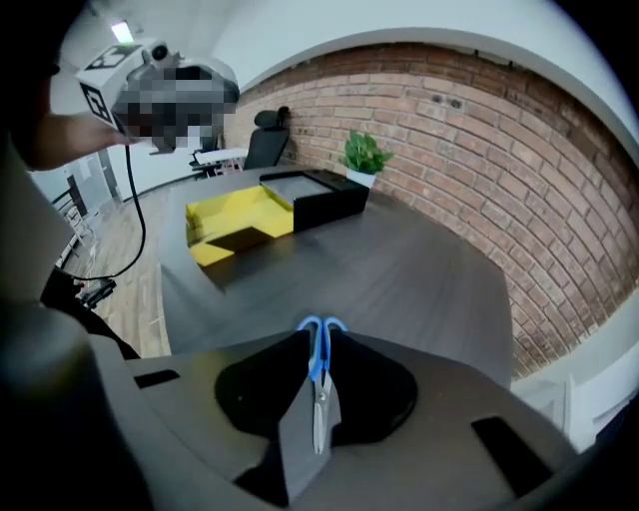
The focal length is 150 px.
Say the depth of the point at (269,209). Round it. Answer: 15in
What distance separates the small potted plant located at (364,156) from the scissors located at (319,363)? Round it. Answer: 20in
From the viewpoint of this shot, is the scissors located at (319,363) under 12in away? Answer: yes
